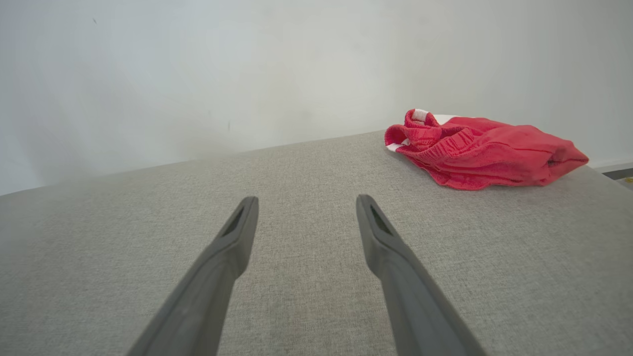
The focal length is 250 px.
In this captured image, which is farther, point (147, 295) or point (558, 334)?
point (147, 295)

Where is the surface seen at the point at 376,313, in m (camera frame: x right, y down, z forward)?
(0.038, 0.085, 0.148)

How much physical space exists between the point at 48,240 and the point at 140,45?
1.332 ft

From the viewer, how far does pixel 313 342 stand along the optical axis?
0.14 m

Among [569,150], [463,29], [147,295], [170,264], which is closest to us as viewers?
[147,295]

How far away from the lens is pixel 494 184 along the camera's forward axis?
22.8 cm

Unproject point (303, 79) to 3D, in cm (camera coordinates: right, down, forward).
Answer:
(-2.6, -20.5, 52.7)

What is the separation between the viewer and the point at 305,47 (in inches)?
19.71

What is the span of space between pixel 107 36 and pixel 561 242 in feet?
2.42

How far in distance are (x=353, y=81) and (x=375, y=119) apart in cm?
9.8

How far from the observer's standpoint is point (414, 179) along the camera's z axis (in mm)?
262

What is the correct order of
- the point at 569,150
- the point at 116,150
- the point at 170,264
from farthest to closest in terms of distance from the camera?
the point at 116,150 > the point at 569,150 > the point at 170,264

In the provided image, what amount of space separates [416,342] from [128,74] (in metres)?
0.66

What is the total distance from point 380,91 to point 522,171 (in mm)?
378

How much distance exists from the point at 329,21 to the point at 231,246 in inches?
20.32

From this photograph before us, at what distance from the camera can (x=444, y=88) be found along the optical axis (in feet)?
1.79

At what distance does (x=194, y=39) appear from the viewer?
1.593 feet

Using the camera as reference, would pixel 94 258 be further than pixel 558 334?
Yes

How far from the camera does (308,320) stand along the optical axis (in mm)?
149

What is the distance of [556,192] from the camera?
22.5cm

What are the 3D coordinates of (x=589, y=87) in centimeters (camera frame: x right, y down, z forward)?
(63.3, -21.2, 55.1)

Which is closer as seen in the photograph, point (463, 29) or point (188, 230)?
point (188, 230)

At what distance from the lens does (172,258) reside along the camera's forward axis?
0.20 m
